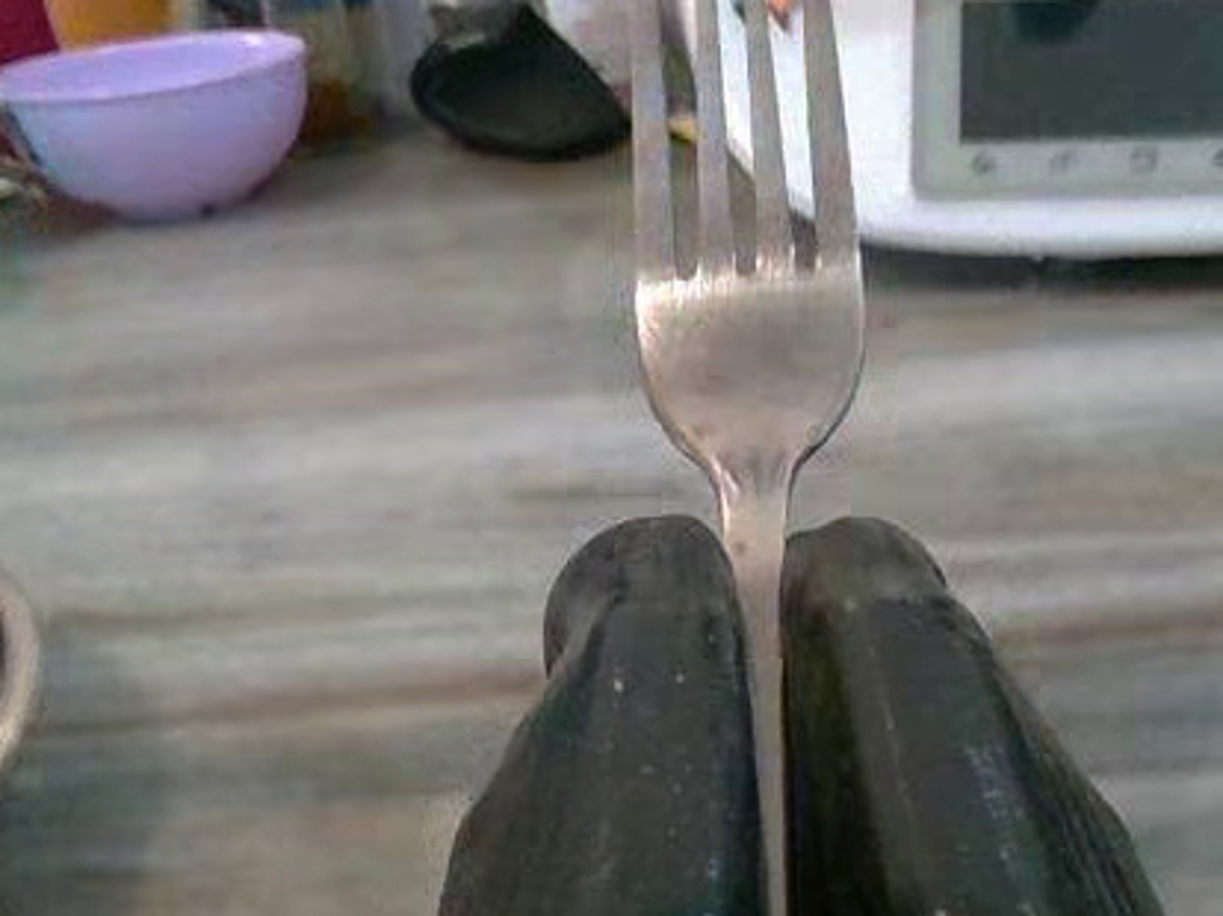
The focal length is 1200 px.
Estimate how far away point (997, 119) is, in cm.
37.4
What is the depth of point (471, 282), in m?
0.434
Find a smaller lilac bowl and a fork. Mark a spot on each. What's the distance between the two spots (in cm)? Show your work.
Smaller lilac bowl: pixel (160, 131), depth ≈ 49.1 cm
Fork: pixel (751, 347), depth ≈ 12.1 cm
Gap in the image plane ≈ 25.3 cm
Depth gap = 49.1 - 12.1 = 37.0 cm
Distance = √(gap in the image plane² + depth gap²) = √(25.3² + 37.0²) = 44.8 cm
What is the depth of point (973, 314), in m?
0.371
